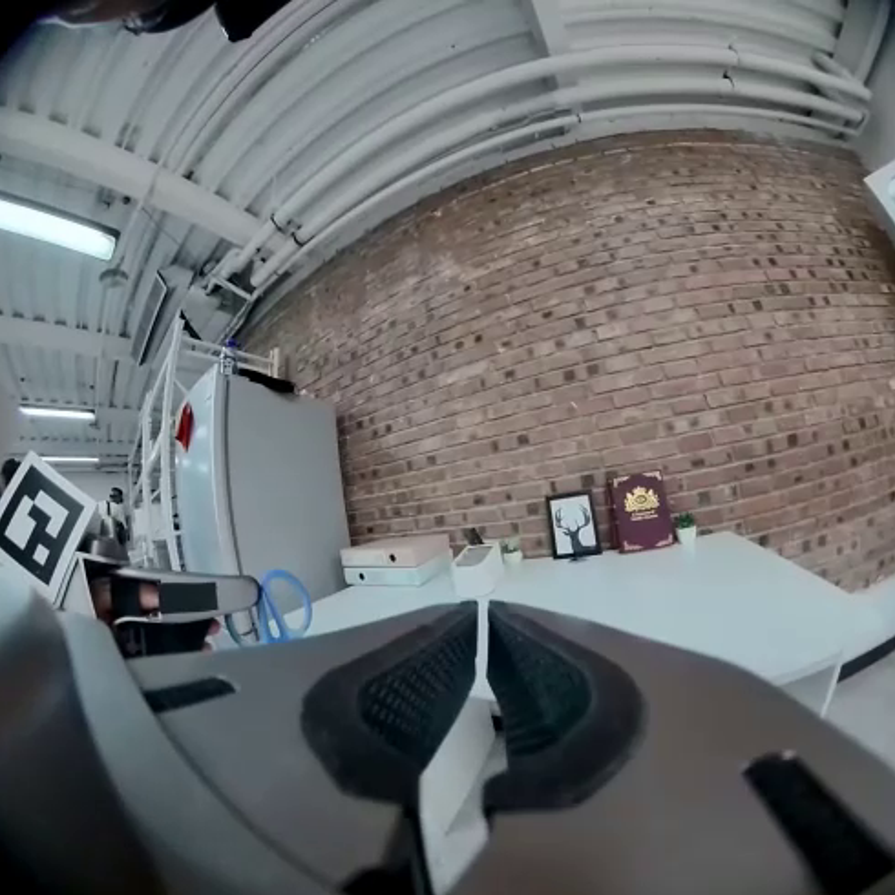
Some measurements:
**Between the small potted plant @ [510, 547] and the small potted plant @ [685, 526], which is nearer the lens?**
the small potted plant @ [685, 526]

